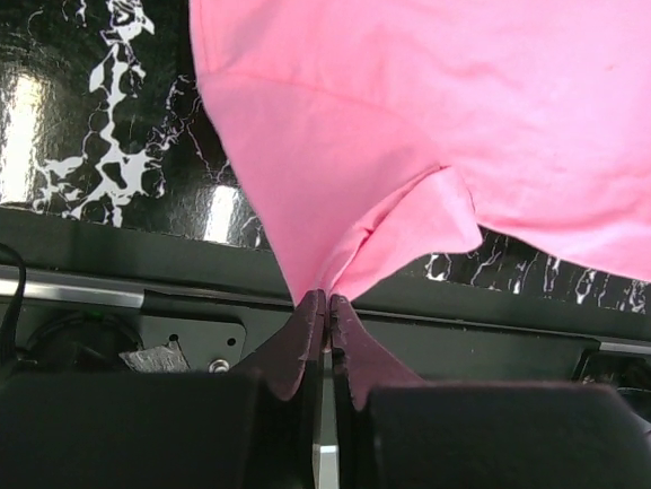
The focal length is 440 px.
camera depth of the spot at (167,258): 29.5 cm.
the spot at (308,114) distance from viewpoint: 26.3 cm.
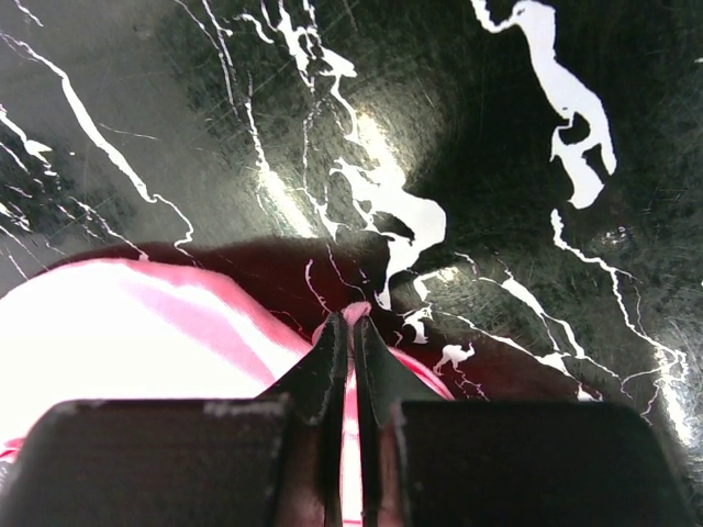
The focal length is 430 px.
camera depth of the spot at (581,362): 14.4 cm.
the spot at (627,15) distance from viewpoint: 8.6 cm.
